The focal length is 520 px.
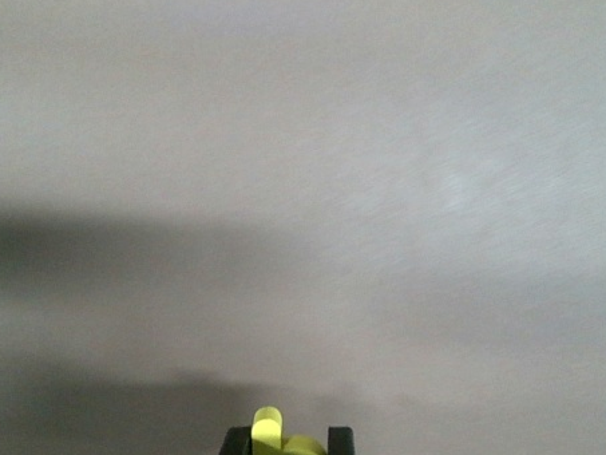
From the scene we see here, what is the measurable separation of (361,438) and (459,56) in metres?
0.159

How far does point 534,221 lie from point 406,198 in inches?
2.15

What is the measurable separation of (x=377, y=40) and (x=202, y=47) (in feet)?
0.221

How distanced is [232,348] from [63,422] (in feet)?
0.241

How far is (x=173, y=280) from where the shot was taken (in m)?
0.204

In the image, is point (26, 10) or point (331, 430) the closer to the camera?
point (331, 430)

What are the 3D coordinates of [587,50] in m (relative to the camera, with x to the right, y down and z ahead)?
(0.115, -0.071, 0.208)

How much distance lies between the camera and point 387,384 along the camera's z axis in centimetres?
20.8

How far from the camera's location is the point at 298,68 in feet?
0.671

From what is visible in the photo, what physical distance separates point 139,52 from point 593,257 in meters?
0.199

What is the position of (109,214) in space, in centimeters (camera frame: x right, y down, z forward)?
(-7.5, -0.5, 20.3)

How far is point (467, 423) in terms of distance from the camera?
21.0 cm

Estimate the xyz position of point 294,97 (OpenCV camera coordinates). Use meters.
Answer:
(-0.003, -0.050, 0.205)

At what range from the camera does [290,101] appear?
0.671 ft

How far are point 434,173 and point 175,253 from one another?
107mm

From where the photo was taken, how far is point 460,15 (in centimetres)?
20.6

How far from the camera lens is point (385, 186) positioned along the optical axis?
0.207 metres

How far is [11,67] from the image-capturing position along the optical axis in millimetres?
201

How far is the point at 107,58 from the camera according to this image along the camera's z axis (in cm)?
20.2

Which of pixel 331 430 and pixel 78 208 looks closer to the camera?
pixel 331 430

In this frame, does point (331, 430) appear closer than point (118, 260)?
Yes
